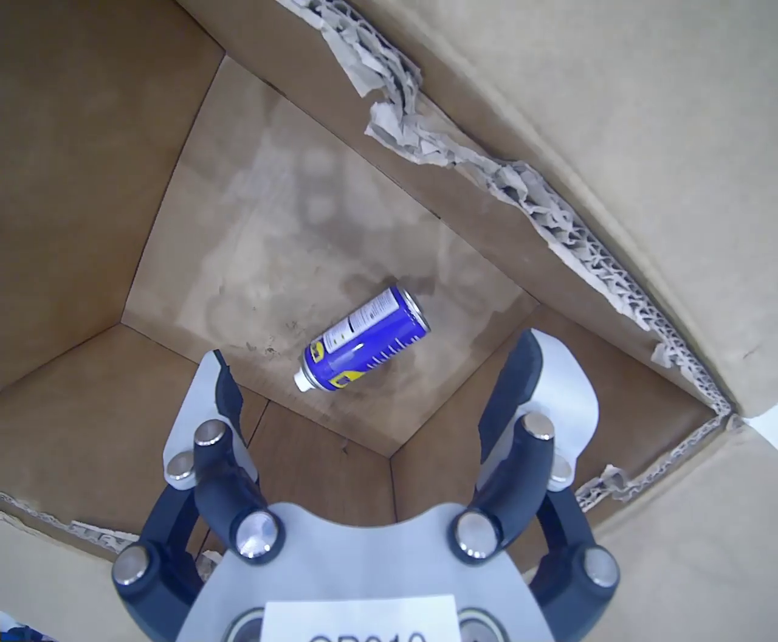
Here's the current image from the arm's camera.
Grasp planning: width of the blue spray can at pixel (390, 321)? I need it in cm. Somewhere near 4.5 cm.
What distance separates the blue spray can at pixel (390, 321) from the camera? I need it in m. Maybe 0.215 m.
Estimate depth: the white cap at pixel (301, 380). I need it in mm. Roughly 243 mm from the viewpoint.
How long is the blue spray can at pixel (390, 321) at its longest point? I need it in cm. Somewhere around 11.9 cm.
